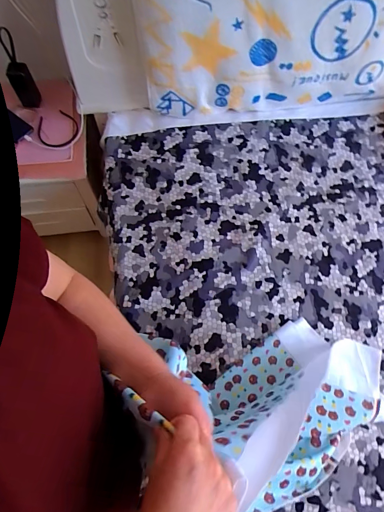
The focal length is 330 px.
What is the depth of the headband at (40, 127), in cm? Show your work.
Opposite edges: (37, 129), (79, 129)
Actual size: about 13.8 cm
Size in pixels = 79 - 37 = 42 px
Depth = focal length * actual size / size in pixels = 330 * 13.8 / 42 = 108.4 cm
